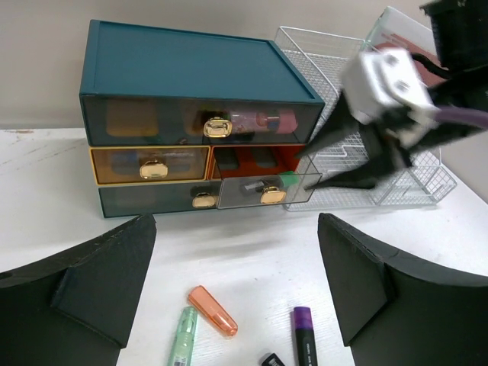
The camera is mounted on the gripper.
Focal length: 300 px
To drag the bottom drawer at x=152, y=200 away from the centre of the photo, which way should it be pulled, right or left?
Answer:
Left.
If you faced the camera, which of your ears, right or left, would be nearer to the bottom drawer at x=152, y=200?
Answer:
Right.
